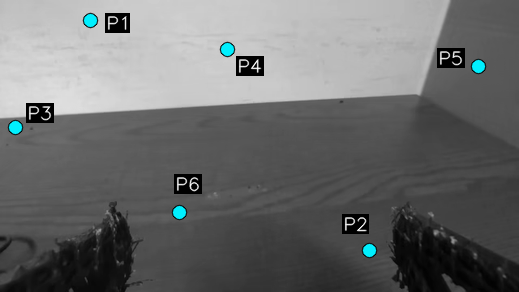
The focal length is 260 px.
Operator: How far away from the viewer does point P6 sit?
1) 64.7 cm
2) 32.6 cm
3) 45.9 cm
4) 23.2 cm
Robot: 2
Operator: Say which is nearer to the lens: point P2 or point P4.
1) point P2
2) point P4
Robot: 1
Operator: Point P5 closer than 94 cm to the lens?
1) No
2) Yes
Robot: 2
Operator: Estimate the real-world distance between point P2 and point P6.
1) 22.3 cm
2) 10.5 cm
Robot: 1
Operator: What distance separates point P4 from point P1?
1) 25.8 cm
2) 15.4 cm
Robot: 1
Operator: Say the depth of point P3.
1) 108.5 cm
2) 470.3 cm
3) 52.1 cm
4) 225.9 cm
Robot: 3
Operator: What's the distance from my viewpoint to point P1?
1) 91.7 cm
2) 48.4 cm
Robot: 2
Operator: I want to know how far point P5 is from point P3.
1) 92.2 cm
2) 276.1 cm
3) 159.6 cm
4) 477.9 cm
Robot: 1
